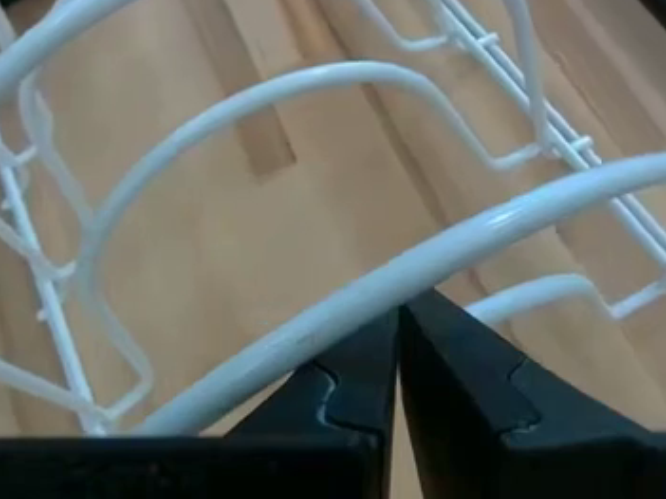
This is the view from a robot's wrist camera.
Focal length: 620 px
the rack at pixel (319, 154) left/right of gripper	Left
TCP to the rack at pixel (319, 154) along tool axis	18.8 cm
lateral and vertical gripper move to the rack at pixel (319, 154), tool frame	2.7 cm to the left, then 2.5 cm down
